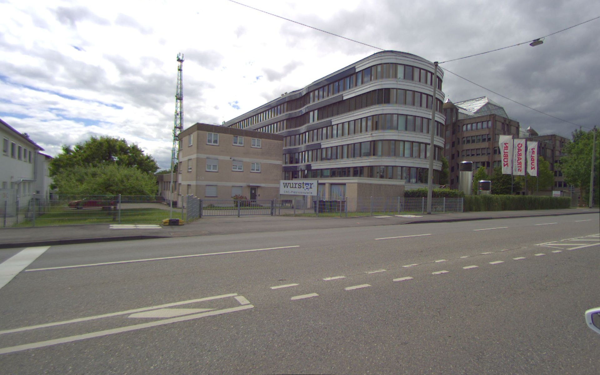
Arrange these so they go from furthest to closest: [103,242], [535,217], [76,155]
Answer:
[76,155] > [535,217] > [103,242]

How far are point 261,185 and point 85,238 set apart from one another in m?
30.1

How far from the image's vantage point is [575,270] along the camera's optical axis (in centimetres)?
601

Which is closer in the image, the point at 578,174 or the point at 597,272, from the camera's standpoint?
the point at 597,272

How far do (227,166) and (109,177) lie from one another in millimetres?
19993

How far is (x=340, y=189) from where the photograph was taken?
27398 millimetres

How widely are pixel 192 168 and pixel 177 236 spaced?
2678 centimetres

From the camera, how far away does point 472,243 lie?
30.3ft

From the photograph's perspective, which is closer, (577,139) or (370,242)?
(370,242)

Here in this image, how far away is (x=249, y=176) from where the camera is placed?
3795 centimetres

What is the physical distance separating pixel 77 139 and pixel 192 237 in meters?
23.7

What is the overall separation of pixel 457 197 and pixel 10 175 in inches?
1560

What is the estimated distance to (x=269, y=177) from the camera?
130ft

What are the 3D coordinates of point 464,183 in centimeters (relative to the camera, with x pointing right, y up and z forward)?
(1819, 69, 3457)

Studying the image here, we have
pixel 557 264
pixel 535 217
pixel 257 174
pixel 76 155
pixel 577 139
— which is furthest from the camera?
pixel 577 139

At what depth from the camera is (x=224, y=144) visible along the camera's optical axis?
3609 cm

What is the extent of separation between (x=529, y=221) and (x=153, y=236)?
19.1m

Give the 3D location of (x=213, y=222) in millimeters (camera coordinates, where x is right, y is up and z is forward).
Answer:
(-3746, -1310, 13029)

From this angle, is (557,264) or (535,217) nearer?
(557,264)

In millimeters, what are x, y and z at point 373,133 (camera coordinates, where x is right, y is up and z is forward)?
(10011, 7573, 43364)

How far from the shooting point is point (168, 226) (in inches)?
443

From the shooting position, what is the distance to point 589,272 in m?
5.87

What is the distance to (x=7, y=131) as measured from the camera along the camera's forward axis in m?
27.1
